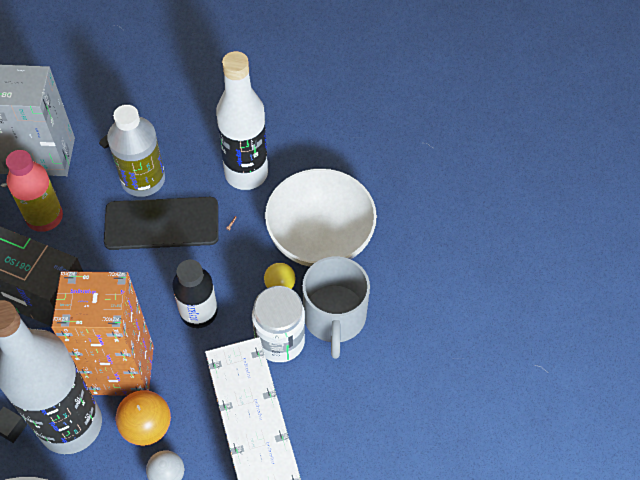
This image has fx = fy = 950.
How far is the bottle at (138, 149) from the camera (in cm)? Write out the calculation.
Real span ≈ 5.7 cm
Edges: (113, 156), (157, 145)
Span in the image = sqrt((157 - 113)^2 + (156 - 145)^2) = 45 px
Depth = focal length * real span / span in the image = 950 * 5.7 / 45 = 120.3 cm
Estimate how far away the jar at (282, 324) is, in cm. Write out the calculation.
Real span ≈ 6.0 cm
Edges: (253, 324), (304, 324)
Span in the image = 304 - 253 = 51 px
Depth = focal length * real span / span in the image = 950 * 6.0 / 51 = 111.8 cm
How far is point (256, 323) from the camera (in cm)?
111.7
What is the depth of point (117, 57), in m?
1.415
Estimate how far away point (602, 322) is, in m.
1.211
